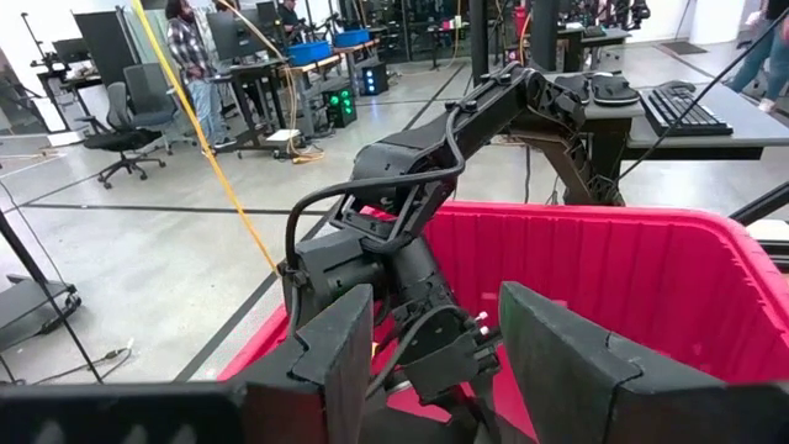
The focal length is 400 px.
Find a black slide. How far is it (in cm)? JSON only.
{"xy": [614, 94], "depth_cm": 107.6}
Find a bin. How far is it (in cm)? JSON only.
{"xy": [663, 273], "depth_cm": 45.5}
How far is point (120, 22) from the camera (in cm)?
425.7
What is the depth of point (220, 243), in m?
2.840
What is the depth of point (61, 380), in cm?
185.1
